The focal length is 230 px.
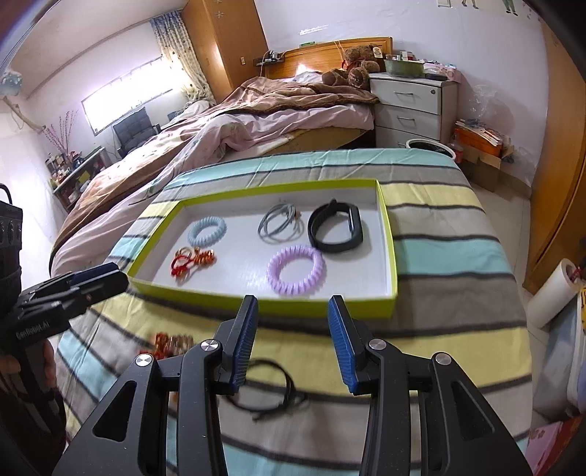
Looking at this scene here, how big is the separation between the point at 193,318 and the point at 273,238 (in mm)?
121

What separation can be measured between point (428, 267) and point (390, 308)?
68 mm

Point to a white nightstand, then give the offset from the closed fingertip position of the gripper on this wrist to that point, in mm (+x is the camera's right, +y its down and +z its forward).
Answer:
(414,106), offset (590, -705, 681)

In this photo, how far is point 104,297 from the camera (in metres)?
0.126

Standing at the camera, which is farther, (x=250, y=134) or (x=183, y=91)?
(x=183, y=91)

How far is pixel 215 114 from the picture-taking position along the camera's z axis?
4.850ft

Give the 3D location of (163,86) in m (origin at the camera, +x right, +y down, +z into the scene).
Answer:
(-1.586, -1.977, 1.924)

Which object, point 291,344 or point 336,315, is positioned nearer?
point 336,315

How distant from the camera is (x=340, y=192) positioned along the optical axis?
0.251 metres

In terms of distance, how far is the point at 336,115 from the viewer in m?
0.882

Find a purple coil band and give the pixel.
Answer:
(295, 271)

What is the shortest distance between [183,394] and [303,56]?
7.274 ft

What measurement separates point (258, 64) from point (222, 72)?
379 millimetres

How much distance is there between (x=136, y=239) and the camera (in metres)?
0.321

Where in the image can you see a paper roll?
[553, 293]

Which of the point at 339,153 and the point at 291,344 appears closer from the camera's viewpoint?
the point at 291,344

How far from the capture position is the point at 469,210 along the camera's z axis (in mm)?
208

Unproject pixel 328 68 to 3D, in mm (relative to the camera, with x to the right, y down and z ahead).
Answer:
(300, -1420, 1376)

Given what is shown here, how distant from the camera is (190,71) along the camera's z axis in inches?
75.16

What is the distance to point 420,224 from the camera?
0.214 metres
